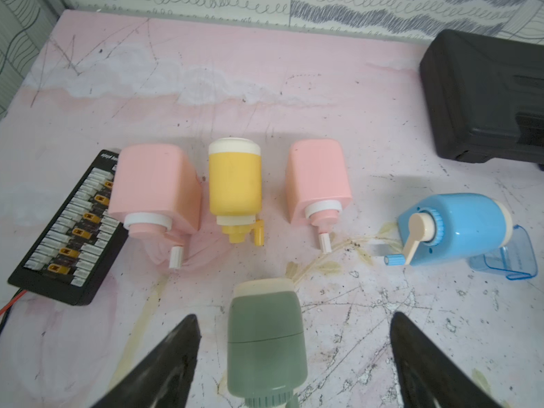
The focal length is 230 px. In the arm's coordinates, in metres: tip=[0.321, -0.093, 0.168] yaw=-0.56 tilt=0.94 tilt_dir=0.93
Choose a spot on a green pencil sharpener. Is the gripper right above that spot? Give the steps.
Green pencil sharpener: pixel (266, 369)
Spot straight below the gripper: (284, 324)
Error right in the picture ≈ -0.011 m
Error up in the picture ≈ -0.024 m
Picture right, in the arm's axes = (cos(yaw), sin(yaw)) = (cos(-0.56), sin(-0.56)) = (0.847, -0.531)
Picture up, in the arm's axes = (-sin(yaw), cos(yaw)) = (0.531, 0.847)
Move = error right · picture right + error up · picture up = -0.011 · (0.847, -0.531) + (-0.024) · (0.531, 0.847) = (-0.022, -0.014) m
Goal = tip + move = (0.321, -0.093) + (-0.022, -0.014) = (0.299, -0.107) m
Length of the move = √((-0.022)² + (-0.014)²) = 0.026 m
Lined up (within 0.02 m)? 0.026 ≥ 0.02, so no
